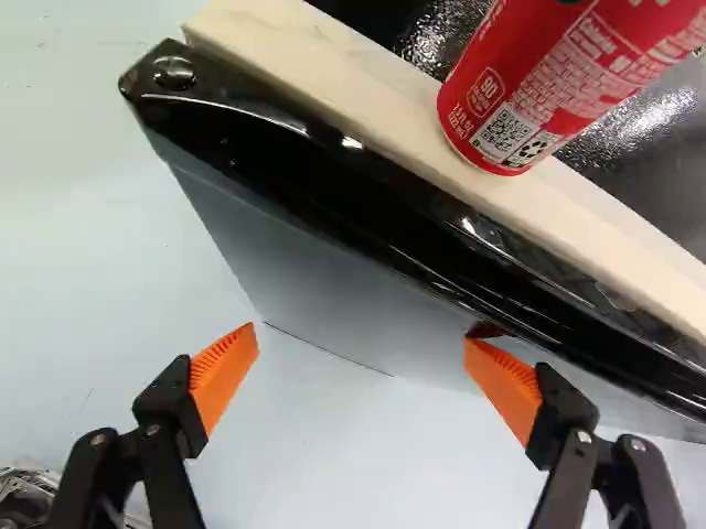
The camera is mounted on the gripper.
* **camera-nearest of the spot at pixel (94, 151) and the spot at pixel (169, 474):** the spot at pixel (169, 474)
* **sensor-to-spot at pixel (472, 438) distance:** 0.91 m
* **the spot at pixel (206, 244) distance from viewpoint:** 0.81 m
* **the spot at pixel (193, 225) depth from viewpoint:** 0.81 m
* **camera range to the spot at pixel (175, 201):** 0.81 m
* **the spot at pixel (92, 66) depth (from camera):** 0.84 m
